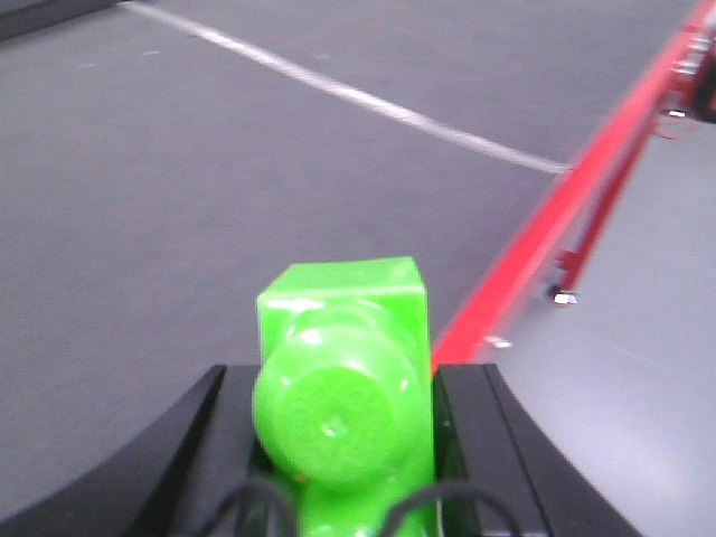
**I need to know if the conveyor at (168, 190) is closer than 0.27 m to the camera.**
no

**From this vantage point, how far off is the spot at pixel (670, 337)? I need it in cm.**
About 182.4 cm.

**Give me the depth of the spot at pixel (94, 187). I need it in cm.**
64.6 cm.

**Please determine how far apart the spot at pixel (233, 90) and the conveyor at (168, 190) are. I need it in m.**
It comes to 0.249 m.

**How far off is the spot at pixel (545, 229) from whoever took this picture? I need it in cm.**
The spot at pixel (545, 229) sits about 58.4 cm away.

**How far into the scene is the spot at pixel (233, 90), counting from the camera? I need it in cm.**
83.2 cm from the camera.

